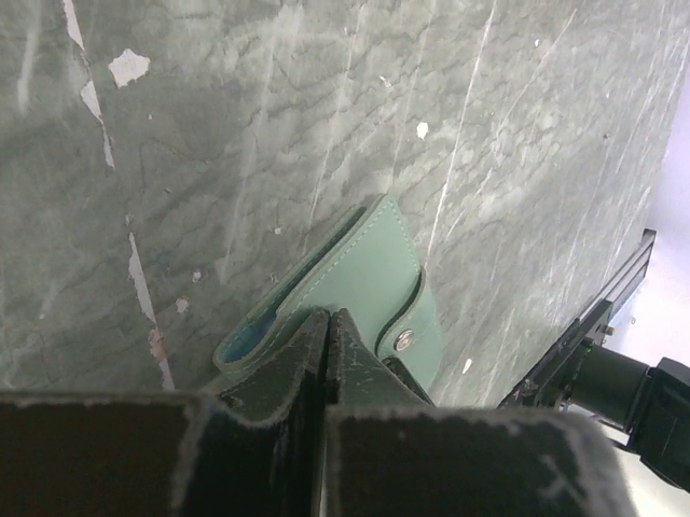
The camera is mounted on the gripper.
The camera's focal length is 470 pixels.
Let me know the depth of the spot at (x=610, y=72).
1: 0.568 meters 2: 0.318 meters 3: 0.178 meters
2
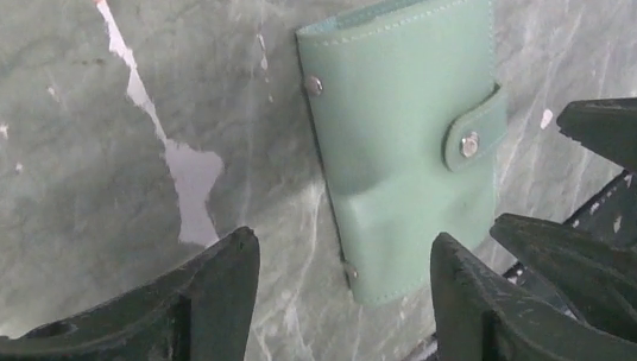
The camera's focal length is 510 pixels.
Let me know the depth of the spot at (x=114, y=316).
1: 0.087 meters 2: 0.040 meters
1
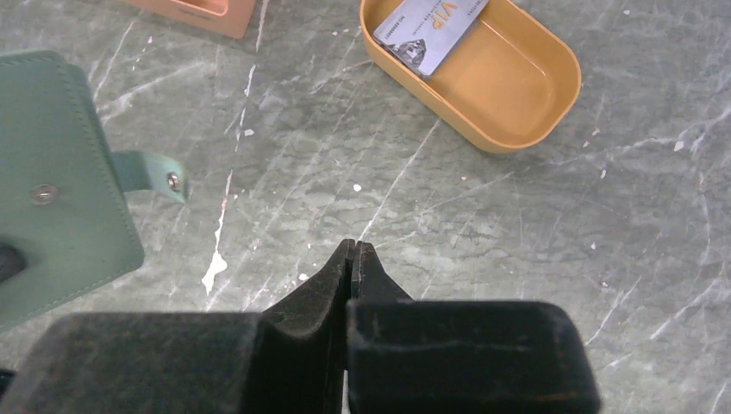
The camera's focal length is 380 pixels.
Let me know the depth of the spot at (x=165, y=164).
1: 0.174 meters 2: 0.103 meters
1
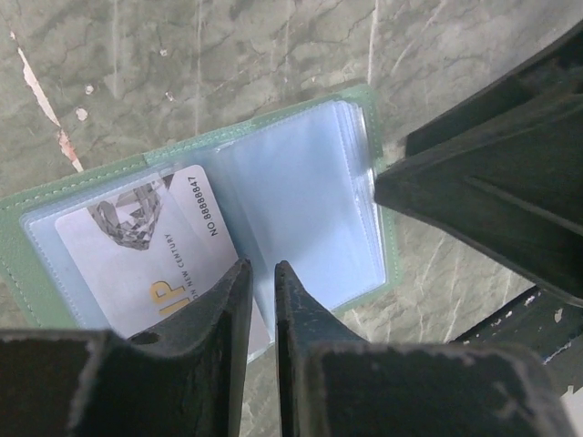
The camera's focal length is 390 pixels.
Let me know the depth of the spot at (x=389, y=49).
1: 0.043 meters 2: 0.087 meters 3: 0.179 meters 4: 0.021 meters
3
